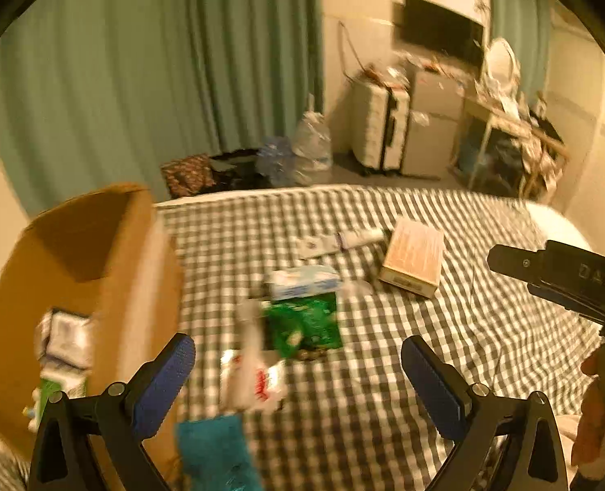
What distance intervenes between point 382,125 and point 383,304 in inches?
57.94

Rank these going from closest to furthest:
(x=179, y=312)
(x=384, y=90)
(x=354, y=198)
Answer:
(x=179, y=312), (x=354, y=198), (x=384, y=90)

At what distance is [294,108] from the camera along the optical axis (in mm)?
1689

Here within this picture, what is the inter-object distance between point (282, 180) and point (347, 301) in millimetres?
1327

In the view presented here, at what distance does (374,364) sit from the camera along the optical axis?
0.23 m

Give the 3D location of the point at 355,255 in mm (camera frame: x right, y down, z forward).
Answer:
(72, 13, 336)

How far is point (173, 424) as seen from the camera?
0.578 ft

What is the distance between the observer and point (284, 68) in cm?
145.8

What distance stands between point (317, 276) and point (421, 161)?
5.501 feet

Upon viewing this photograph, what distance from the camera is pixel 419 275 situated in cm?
28.6

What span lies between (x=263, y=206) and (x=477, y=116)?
182.5cm

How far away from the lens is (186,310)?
0.28m

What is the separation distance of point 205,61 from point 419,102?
4.793ft

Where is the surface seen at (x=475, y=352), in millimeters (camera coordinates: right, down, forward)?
(211, 125, 230)

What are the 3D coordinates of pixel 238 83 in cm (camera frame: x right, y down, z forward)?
(-45.0, -118.1, 150.3)

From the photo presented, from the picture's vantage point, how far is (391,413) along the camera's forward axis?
193 millimetres

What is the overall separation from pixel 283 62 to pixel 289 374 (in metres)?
1.87

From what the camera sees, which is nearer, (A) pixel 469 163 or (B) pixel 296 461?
(B) pixel 296 461

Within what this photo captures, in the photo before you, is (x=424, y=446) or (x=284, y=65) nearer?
(x=424, y=446)

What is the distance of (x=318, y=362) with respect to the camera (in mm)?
236

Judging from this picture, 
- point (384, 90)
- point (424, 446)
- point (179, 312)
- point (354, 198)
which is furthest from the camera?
point (384, 90)

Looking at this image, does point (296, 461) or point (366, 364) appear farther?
point (366, 364)

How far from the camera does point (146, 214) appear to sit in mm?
213
